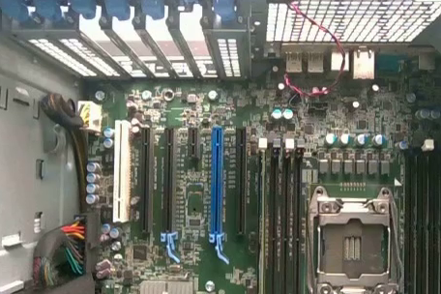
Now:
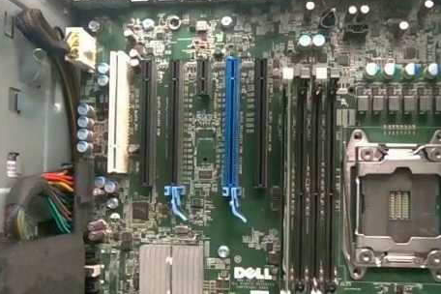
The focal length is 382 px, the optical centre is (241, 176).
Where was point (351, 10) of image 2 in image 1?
[314, 90]
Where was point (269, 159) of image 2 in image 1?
[247, 210]
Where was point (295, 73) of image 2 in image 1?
[269, 141]
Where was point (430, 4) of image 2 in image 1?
[376, 88]
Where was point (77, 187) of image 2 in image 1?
[88, 234]
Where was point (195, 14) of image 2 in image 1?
[186, 88]
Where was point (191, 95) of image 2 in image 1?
[183, 156]
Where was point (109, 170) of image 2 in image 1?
[114, 220]
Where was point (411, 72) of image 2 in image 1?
[362, 141]
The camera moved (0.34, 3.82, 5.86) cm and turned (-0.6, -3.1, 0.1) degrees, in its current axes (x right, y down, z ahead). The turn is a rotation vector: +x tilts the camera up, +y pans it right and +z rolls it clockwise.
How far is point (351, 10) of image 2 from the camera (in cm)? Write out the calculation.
In image 1: (314, 90)
Lens distortion: small
Without the rotation = (314, 90) rotated by (0.6, 3.1, -0.1) degrees = (336, 85)
Shift in y = 85 - 10 = 75 px
Pixels from centre = 85 - 176 = -91 px
Depth = (focal length * move down - pixels from centre * move ahead) / shift = (382 * 3.82 - (-91) * 5.86) / 75 = (1459.24 - (-533.26)) / 75 = 1992.5 / 75 = 26.6 cm
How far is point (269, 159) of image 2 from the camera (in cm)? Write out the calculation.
In image 1: (247, 210)
Lens distortion: small
Without the rotation = (247, 210) rotated by (0.6, 3.1, -0.1) degrees = (268, 206)
Shift in y = 206 - 159 = 47 px
Pixels from centre = 206 - 176 = 30 px
Depth = (focal length * move down - pixels from centre * move ahead) / shift = (382 * 3.82 - 30 * 5.86) / 47 = (1459.24 - 175.8) / 47 = 1283.44 / 47 = 27.3 cm
